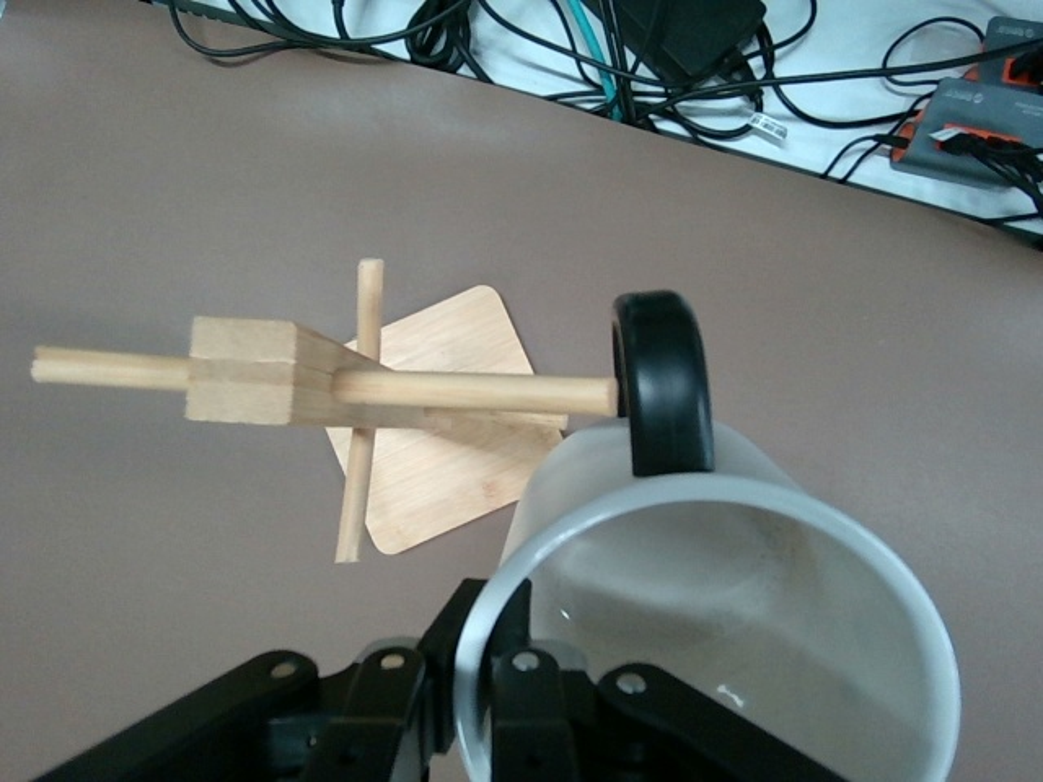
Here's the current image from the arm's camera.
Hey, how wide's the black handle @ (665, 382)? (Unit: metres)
around 0.018 metres

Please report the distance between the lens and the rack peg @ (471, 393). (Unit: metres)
around 0.163 metres

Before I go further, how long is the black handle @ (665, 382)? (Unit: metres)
around 0.040 metres

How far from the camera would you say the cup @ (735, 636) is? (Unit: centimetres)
around 19.4 centimetres

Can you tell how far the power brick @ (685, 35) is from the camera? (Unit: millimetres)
around 485 millimetres

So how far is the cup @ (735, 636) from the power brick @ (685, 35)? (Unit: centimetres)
around 46.2 centimetres

